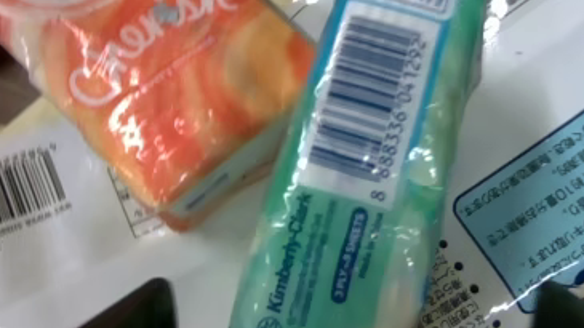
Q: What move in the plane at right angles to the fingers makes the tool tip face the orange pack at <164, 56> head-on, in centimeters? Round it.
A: left 4 and up 3
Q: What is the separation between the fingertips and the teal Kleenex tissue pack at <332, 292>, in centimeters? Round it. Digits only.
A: 2
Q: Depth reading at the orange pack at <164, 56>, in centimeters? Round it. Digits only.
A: 12
